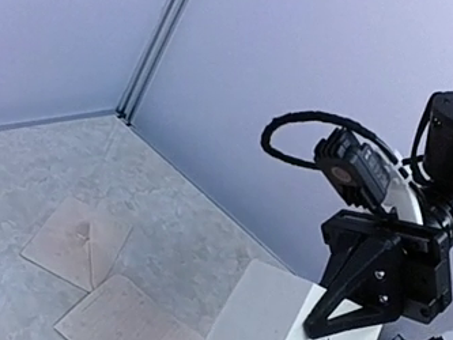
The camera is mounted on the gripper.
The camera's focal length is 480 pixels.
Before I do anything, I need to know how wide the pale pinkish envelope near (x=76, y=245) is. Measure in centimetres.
11.0
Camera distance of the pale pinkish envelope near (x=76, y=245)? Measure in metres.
0.647
